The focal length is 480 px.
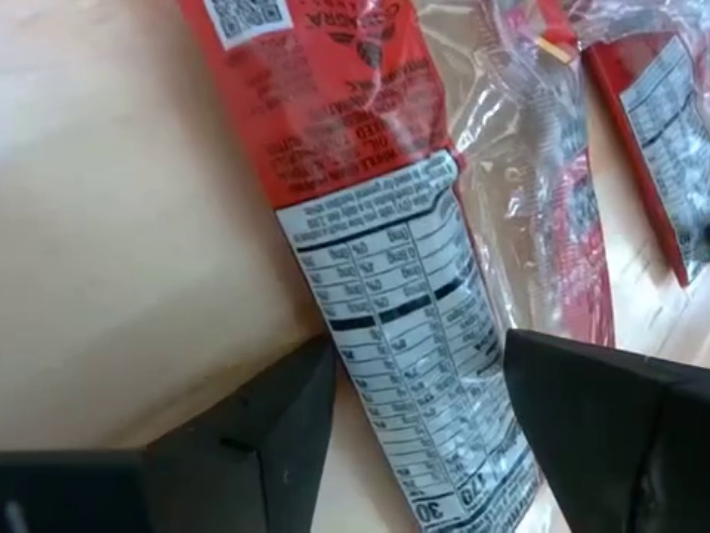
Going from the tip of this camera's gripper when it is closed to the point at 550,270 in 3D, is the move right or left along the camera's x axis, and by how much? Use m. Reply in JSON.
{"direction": "right", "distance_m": 0.045}

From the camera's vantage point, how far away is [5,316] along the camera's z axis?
0.075m

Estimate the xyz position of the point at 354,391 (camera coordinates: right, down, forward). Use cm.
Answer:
(0.0, 3.1, 11.8)

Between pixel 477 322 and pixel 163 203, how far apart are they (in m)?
0.069

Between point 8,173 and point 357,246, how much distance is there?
5.9cm

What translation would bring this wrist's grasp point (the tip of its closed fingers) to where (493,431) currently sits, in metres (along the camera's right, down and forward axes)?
(0.018, 0.018, 0.001)

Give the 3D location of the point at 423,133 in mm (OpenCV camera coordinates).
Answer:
(14, -26, 94)

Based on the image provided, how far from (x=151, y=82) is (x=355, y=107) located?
0.039 m

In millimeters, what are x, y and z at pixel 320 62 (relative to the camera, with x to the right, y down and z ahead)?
(-6, -36, 86)

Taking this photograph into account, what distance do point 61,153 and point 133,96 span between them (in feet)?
0.055

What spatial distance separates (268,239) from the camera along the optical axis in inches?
4.15

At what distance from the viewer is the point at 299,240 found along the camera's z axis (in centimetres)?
9.8

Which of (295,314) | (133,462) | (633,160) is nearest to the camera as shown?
(133,462)

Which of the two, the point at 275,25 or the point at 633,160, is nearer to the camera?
the point at 275,25

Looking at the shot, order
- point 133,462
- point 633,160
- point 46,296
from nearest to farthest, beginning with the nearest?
point 133,462, point 46,296, point 633,160

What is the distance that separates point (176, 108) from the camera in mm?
95

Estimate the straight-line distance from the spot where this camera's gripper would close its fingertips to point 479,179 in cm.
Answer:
5.2

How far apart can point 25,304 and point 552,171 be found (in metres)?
0.131

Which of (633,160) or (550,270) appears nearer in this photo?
(550,270)

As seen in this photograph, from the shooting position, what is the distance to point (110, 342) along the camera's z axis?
8.5 cm

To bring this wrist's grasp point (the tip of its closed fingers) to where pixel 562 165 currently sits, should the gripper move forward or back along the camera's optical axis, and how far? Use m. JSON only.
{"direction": "forward", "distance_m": 0.032}

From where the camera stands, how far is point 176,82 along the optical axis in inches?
3.73

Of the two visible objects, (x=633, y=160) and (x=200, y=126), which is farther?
(x=633, y=160)

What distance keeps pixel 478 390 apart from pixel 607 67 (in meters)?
0.149

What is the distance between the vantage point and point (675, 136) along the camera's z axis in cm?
20.4

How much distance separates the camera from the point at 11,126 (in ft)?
0.256

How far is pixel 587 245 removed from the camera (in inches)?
5.89
